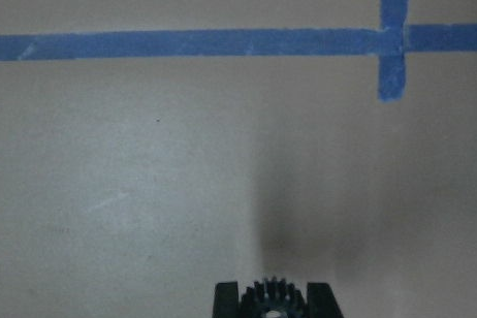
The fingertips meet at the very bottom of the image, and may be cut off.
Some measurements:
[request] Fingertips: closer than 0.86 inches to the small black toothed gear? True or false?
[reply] true
